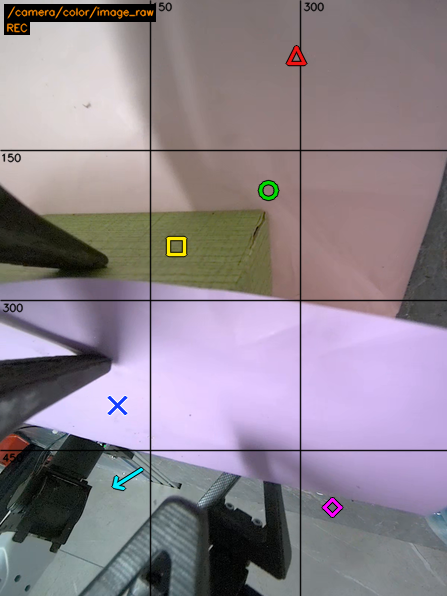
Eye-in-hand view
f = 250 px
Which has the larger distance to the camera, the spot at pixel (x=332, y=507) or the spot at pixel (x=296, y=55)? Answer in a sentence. In terms of distance to the camera, between the spot at pixel (x=332, y=507) and the spot at pixel (x=296, y=55) the larger belongs to the spot at pixel (x=332, y=507).
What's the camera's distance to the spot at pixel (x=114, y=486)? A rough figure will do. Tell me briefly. The depth of the spot at pixel (x=114, y=486) is 67 centimetres.
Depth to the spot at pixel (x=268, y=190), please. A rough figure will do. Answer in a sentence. Measured from the camera, the spot at pixel (x=268, y=190) is 11 centimetres away.
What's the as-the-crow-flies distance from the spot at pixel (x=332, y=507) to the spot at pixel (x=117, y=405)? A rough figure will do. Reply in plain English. Straight-line distance, the spot at pixel (x=332, y=507) to the spot at pixel (x=117, y=405): 48 centimetres.
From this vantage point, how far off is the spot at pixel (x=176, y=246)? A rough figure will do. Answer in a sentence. Looking through the camera, the spot at pixel (x=176, y=246) is about 10 centimetres away.
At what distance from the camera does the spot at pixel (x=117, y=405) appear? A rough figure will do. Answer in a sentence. The z-distance from the camera to the spot at pixel (x=117, y=405) is 11 centimetres.
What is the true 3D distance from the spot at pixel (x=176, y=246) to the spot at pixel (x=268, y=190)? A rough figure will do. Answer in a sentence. Between the spot at pixel (x=176, y=246) and the spot at pixel (x=268, y=190), the distance is 5 centimetres.
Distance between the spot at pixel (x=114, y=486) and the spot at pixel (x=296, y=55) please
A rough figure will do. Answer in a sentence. The actual distance between the spot at pixel (x=114, y=486) and the spot at pixel (x=296, y=55) is close to 89 centimetres.
